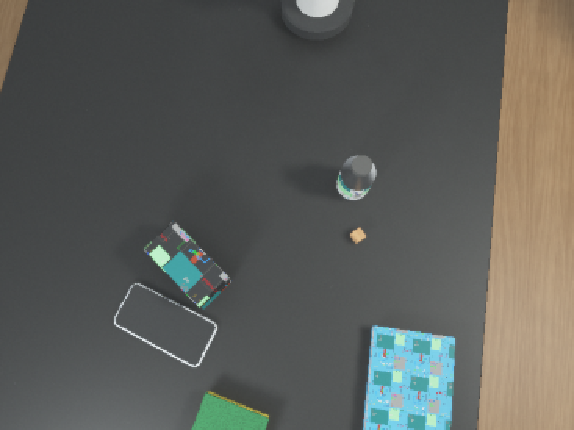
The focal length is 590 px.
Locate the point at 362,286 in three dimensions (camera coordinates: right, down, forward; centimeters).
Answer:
(11.9, 11.5, 96.9)

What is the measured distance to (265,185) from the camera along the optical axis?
1.001 m

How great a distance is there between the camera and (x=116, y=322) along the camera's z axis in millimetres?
941

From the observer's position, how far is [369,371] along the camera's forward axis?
93.5cm

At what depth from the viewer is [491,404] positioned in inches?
64.25

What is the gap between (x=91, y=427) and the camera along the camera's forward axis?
0.916 m

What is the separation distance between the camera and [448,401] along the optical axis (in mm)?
913

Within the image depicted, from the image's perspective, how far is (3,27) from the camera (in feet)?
6.038

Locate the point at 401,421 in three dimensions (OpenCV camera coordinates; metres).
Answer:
(0.167, 0.304, 0.905)

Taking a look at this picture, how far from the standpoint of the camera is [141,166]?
100.4 cm

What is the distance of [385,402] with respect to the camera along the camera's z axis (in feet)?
2.986

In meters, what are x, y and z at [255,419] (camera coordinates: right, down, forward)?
(-0.048, 0.304, 0.893)
